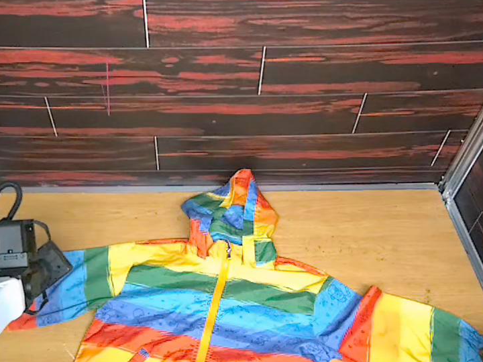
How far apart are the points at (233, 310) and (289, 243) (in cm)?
22.4
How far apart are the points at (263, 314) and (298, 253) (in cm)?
18.5
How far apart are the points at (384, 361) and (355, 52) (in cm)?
60.1
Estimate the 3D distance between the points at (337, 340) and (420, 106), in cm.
54.5
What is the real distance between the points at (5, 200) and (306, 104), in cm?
76.3
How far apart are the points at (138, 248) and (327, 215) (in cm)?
46.0
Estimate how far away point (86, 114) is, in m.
1.071
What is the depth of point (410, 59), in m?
0.970
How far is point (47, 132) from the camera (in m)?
1.114
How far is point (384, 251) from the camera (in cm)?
111.5
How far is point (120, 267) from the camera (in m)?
1.082
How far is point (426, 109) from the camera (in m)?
1.077
